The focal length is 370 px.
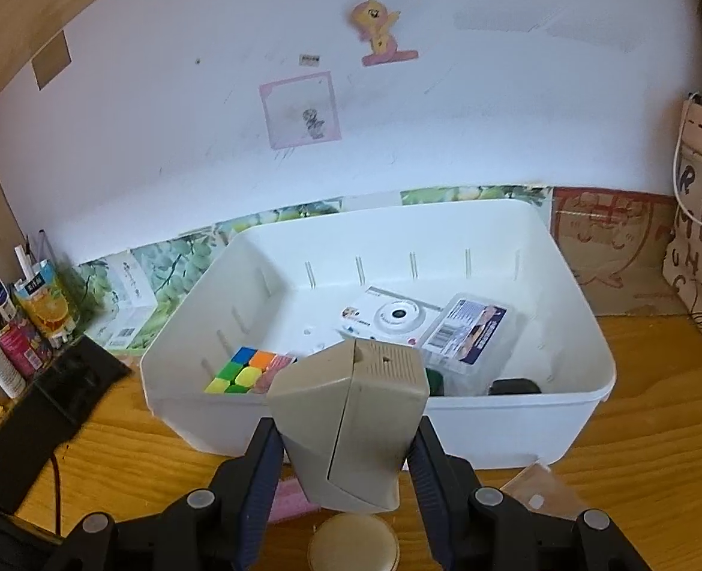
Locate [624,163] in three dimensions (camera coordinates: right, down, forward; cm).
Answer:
(27.9, -13.6, 29.1)

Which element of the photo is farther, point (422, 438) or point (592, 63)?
point (592, 63)

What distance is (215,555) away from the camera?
54 mm

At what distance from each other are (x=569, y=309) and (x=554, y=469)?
0.357 feet

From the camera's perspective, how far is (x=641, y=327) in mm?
277

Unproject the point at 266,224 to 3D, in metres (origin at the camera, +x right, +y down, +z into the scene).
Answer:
(-0.093, -0.068, 0.401)

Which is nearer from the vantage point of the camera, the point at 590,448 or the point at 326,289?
the point at 590,448

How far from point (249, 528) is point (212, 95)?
0.382 m

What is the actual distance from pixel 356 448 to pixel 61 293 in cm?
59.1

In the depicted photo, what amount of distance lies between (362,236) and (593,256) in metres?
0.262

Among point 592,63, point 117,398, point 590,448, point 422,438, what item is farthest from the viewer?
point 117,398

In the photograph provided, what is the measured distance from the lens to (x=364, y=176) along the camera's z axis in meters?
0.358

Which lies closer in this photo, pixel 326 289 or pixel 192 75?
pixel 192 75

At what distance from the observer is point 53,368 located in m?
0.100

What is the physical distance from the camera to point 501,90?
28.6 cm

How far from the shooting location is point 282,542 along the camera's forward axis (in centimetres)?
19.3

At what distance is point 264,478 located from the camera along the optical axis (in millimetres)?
82

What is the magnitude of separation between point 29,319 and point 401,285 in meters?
0.569

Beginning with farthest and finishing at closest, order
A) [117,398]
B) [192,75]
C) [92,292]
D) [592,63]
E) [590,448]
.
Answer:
[92,292]
[117,398]
[192,75]
[592,63]
[590,448]

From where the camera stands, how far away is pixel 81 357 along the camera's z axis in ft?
0.370

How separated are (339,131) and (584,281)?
297 millimetres

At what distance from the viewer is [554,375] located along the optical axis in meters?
0.247

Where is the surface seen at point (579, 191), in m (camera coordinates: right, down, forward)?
(0.233, -0.103, 0.320)
